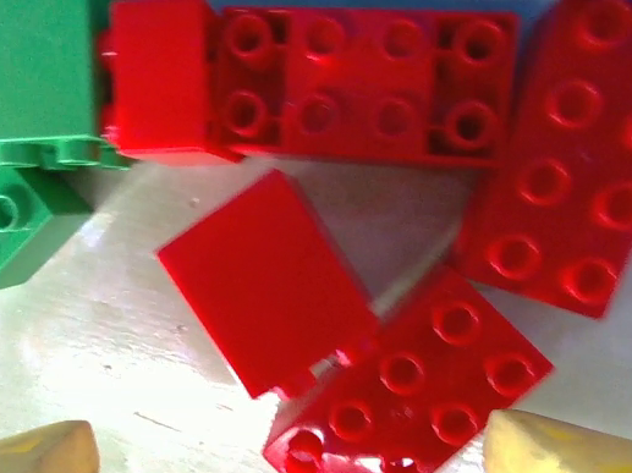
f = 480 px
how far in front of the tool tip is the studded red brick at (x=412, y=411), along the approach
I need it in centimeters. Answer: About 1.3 cm.
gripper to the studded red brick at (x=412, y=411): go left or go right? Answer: Right for the studded red brick at (x=412, y=411).
